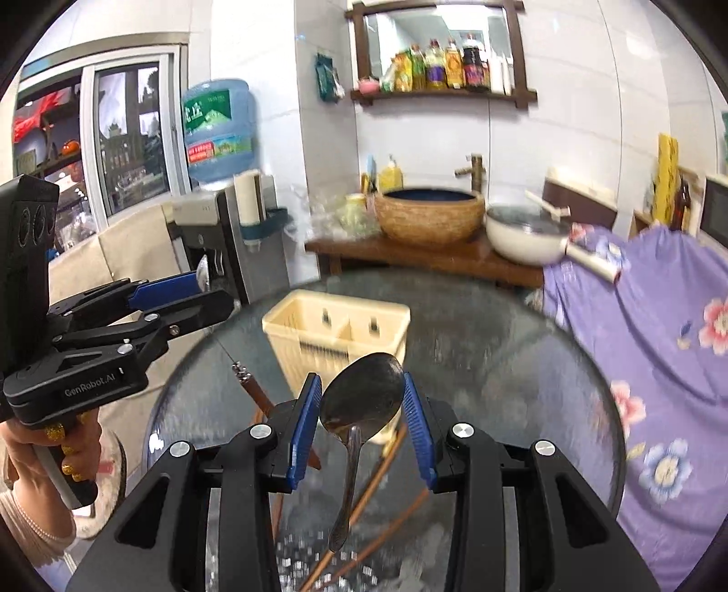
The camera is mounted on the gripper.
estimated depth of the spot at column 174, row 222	890 mm
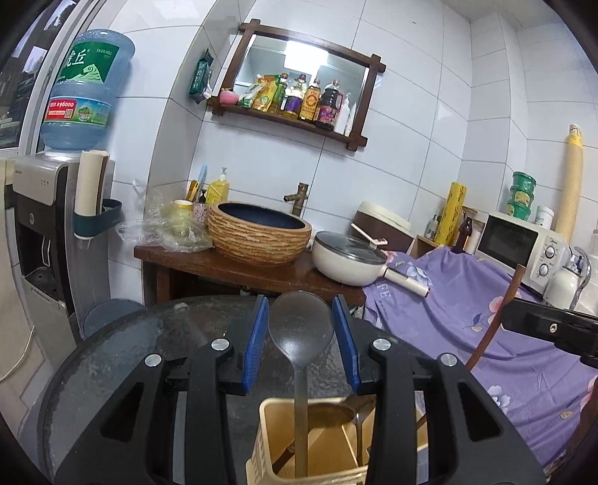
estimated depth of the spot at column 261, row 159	1006 mm
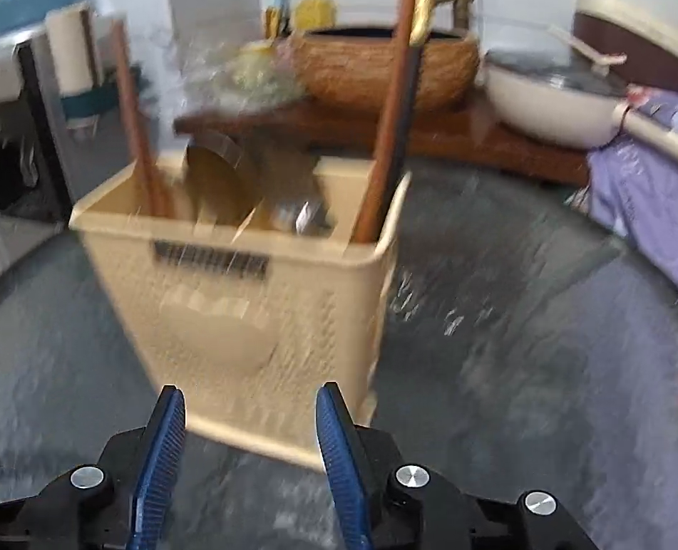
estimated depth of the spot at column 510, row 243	438 mm
